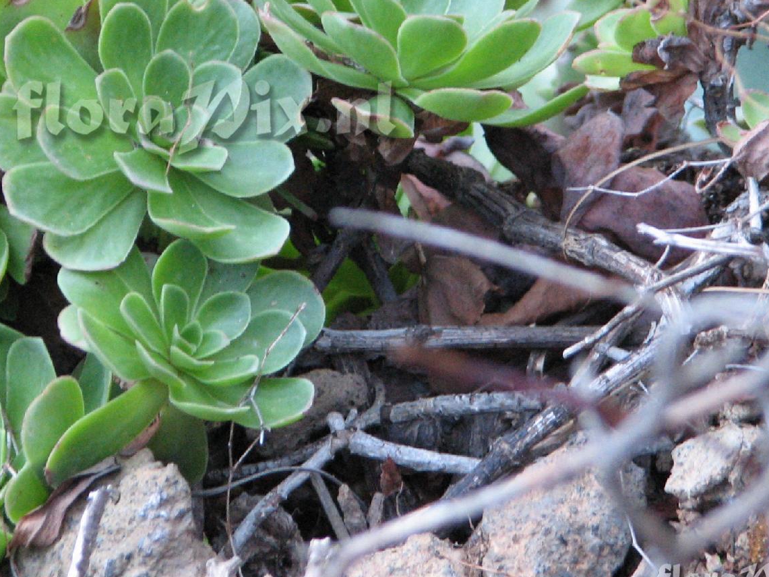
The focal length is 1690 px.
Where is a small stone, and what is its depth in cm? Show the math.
Location: (710, 464)
Opposite edges: (671, 495), (756, 427)
Size in pixels = √((756 − 671)² + (495 − 427)²) = 109 px
Real size ≈ 2.2 cm
Depth = focal length × real size / size in pixels = 1690 × 2.2 / 109 = 34.1 cm
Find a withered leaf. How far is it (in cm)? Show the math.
Location: (620, 189)
Opposite edges: (559, 147), (693, 226)
Size in pixels = √((693 − 559)² + (226 − 147)²) = 156 px
Real size ≈ 3.7 cm
Depth = focal length × real size / size in pixels = 1690 × 3.7 / 156 = 40.1 cm
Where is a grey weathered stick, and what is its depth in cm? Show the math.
Location: (480, 251)
Opposite edges: (331, 210), (631, 291)
Size in pixels = √((631 − 331)² + (291 − 210)²) = 311 px
Real size ≈ 6.0 cm
Depth = focal length × real size / size in pixels = 1690 × 6.0 / 311 = 32.6 cm
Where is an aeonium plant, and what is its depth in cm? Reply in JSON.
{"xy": [407, 5], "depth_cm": 38.3}
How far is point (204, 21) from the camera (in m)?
0.375
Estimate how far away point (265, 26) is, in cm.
37.1
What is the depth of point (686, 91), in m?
0.399
